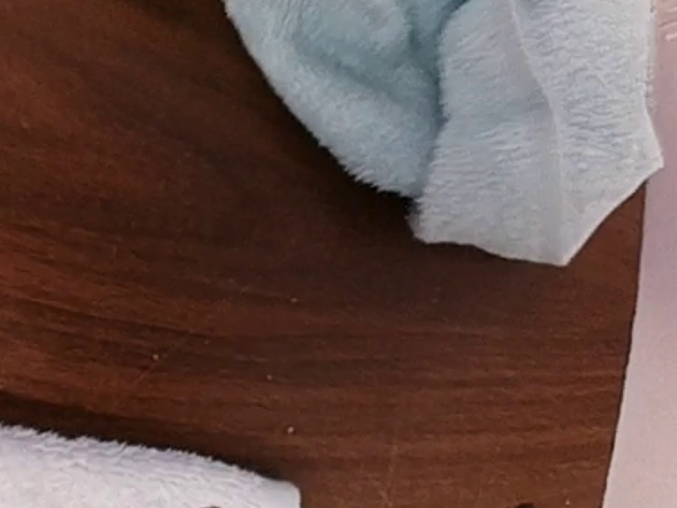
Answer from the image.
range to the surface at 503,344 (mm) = 202
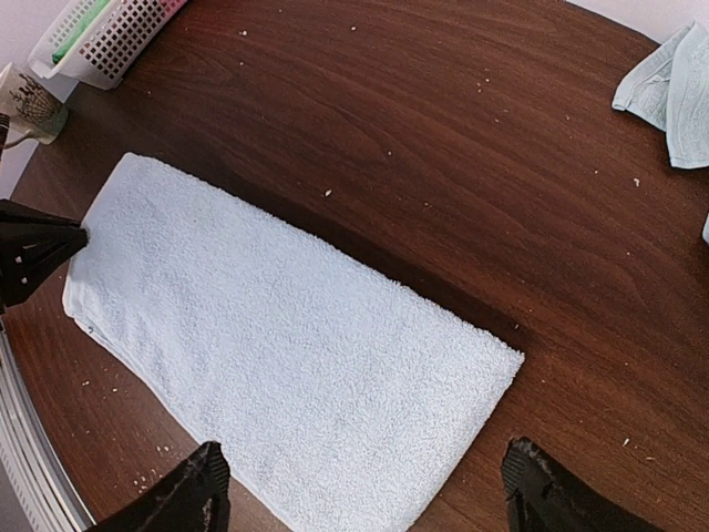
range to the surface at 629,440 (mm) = 173
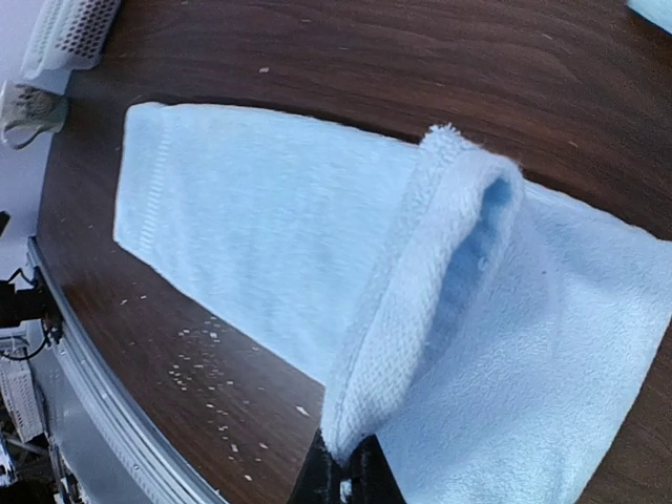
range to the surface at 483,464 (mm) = 175
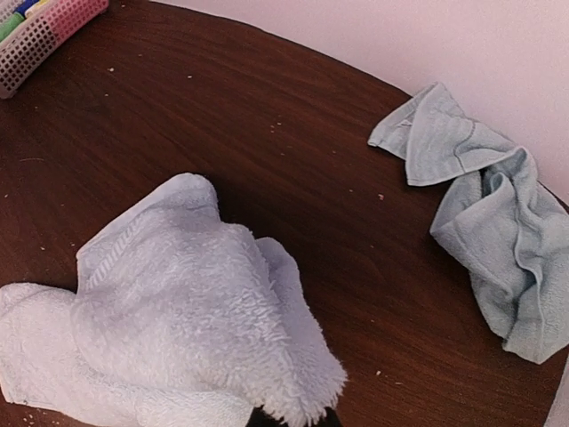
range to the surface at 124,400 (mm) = 171
